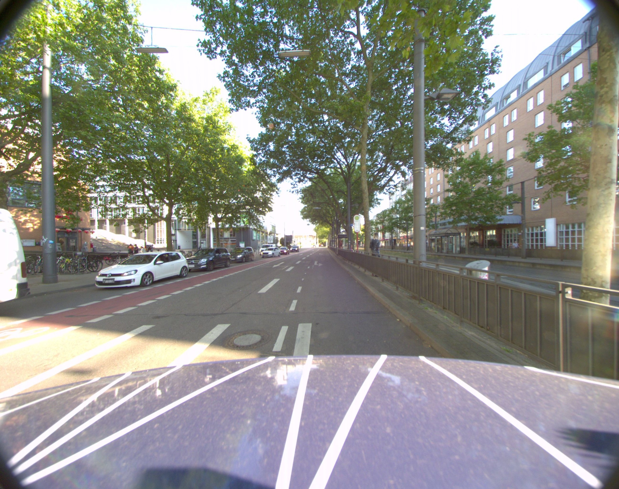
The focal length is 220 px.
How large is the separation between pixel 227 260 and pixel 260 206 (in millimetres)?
16763

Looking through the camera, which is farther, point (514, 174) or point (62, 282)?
point (514, 174)

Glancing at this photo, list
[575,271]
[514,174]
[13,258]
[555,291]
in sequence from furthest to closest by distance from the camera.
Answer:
[514,174] → [575,271] → [555,291] → [13,258]

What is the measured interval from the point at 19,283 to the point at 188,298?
12.1 ft

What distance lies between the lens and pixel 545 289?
25.7 ft

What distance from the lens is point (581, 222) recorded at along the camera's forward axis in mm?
24388

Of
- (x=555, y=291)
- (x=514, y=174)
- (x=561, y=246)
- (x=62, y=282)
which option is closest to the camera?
(x=555, y=291)

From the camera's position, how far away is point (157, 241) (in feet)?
203

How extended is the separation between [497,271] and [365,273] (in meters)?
8.87

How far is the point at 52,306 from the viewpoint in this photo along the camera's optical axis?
679cm

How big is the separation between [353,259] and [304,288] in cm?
585

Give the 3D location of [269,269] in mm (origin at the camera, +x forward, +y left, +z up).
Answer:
(15898, 3010, -1626)

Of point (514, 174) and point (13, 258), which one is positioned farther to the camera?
point (514, 174)

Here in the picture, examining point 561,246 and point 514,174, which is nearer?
point 561,246

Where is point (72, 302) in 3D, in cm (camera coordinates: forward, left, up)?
(728, 799, -185)

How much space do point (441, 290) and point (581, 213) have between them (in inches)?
1365

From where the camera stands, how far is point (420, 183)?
5.09 meters

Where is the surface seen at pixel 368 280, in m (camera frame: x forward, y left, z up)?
(9.00, -2.37, -1.38)

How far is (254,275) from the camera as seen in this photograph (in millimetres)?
12808

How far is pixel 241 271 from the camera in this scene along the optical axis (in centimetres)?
1504

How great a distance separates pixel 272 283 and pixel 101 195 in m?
24.8

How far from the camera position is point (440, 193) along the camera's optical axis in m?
52.6

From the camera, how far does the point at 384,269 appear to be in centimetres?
731
